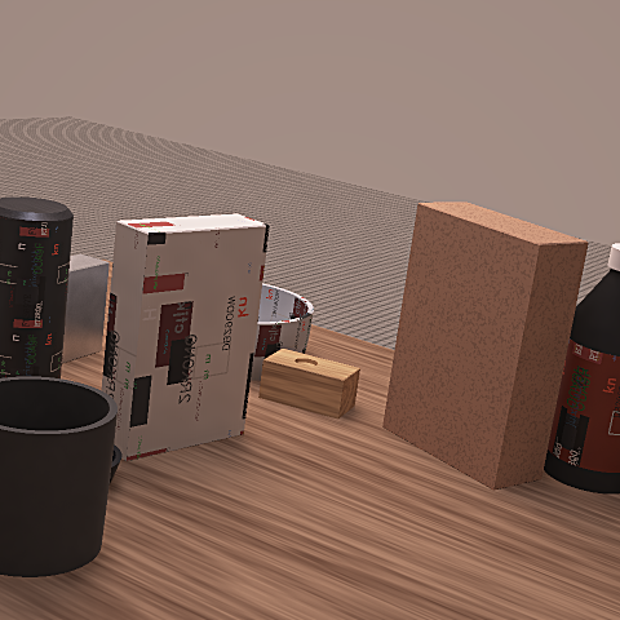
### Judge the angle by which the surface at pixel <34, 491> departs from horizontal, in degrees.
89

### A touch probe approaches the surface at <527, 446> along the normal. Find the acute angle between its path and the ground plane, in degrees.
0

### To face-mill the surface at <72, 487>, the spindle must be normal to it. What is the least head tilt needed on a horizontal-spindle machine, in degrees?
1

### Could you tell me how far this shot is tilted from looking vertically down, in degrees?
74

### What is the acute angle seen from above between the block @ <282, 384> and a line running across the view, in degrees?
22

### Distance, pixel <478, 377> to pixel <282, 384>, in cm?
16

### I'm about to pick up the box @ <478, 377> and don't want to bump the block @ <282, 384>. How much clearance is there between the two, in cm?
3

